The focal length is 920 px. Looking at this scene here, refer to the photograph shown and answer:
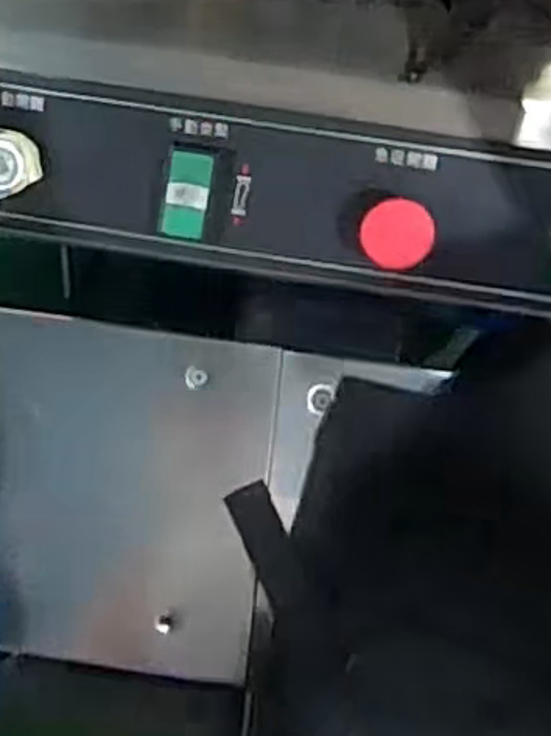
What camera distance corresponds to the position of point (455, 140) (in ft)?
1.819

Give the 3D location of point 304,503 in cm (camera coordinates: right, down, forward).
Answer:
(1.7, 9.3, 69.1)

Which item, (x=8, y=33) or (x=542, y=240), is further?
(x=542, y=240)

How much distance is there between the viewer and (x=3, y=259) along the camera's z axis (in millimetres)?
1135

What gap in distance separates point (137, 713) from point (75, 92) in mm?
436

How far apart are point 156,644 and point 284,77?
405 millimetres

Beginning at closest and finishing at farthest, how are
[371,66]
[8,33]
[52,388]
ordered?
[8,33] < [371,66] < [52,388]

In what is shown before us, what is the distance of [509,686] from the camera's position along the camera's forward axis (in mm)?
619

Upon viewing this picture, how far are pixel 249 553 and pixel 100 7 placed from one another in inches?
15.52

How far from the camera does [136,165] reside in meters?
0.527

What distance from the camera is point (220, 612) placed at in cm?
69.2

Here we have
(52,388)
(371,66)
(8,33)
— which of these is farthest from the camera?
(52,388)

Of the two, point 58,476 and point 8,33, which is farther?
point 58,476

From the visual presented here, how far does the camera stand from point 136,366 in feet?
2.253

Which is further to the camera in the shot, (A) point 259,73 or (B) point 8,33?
(A) point 259,73

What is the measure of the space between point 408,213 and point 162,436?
26.8 cm

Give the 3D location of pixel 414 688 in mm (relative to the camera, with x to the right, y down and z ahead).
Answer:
(78, 187, 609)

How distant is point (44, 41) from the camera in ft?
1.722

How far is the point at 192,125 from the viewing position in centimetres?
52.0

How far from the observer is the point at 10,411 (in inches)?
26.77

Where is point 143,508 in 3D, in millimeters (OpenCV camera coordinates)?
(-99, 100, 693)

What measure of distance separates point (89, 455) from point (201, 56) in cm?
30.4

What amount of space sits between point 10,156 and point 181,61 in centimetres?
12.9
